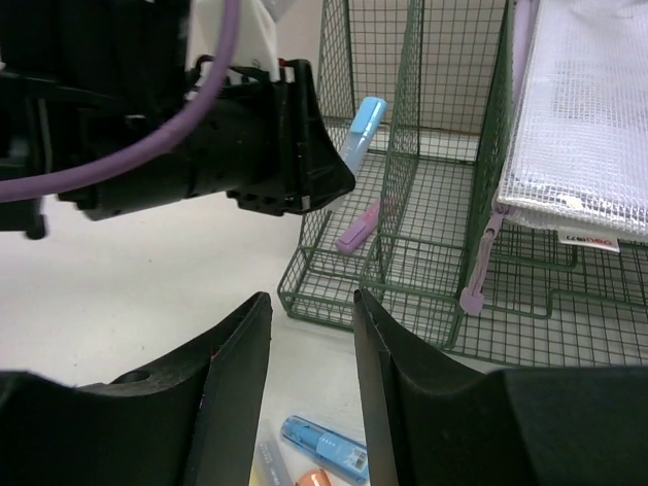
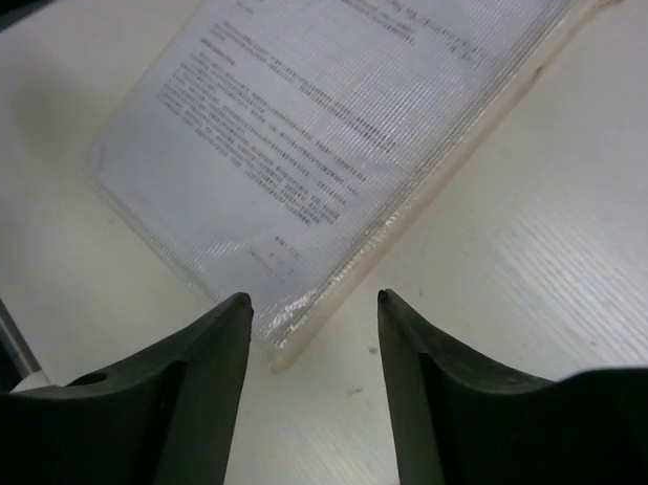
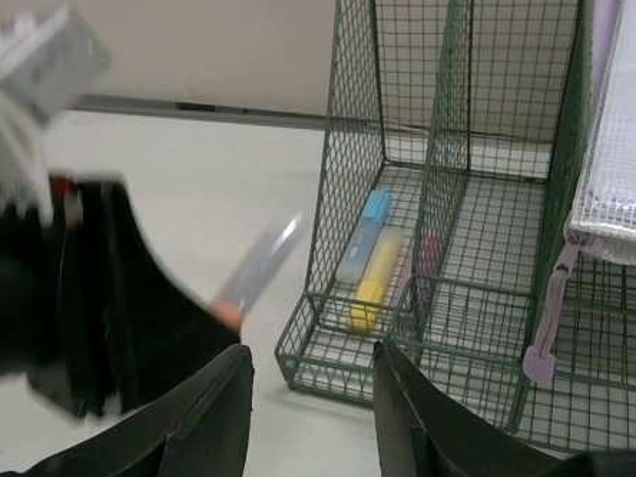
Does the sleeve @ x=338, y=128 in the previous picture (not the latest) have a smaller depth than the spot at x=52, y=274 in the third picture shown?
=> No
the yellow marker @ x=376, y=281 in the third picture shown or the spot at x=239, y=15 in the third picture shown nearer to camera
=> The yellow marker @ x=376, y=281 in the third picture shown
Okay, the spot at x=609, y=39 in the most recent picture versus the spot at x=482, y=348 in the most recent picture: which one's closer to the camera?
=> The spot at x=609, y=39 in the most recent picture
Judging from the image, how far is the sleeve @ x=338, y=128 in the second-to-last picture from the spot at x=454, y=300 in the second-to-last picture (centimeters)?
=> 13.6 centimeters
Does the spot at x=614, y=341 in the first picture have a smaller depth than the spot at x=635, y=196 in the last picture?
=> No
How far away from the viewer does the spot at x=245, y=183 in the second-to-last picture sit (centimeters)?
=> 29.1 centimeters
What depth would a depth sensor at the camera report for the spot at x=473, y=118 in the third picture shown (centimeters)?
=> 66.1 centimeters
